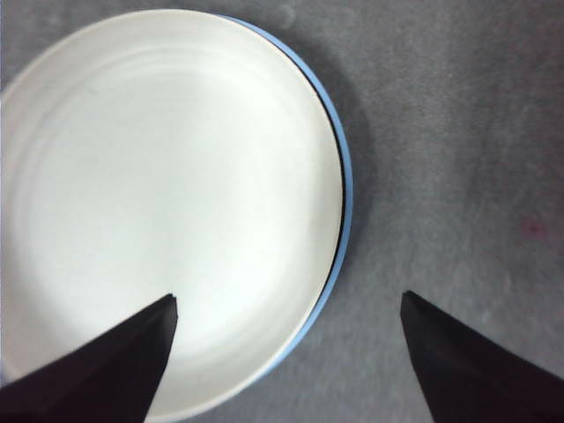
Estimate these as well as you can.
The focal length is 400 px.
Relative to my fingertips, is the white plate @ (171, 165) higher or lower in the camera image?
In the camera image, the white plate @ (171, 165) appears higher than the fingertips.
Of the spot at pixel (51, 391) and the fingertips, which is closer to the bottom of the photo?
The spot at pixel (51, 391) is closer to the bottom edge than the fingertips.
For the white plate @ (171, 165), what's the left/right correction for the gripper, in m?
Best guess: 0.068 m left.
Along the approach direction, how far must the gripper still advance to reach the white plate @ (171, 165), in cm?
About 11.6 cm, forward only.
